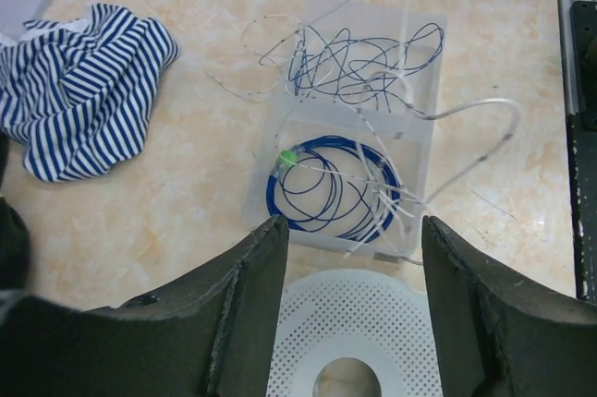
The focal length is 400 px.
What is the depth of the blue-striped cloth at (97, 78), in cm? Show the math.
Actual span ~ 21.0 cm
Edges: (6, 133), (170, 35)
Span in the image = sqrt((170 - 6)**2 + (133 - 35)**2) = 191 px
Depth = focal length * actual span / span in the image = 400 * 21.0 / 191 = 44.0 cm
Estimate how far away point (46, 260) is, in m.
0.418
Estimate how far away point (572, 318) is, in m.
0.061
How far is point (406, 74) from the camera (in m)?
0.496
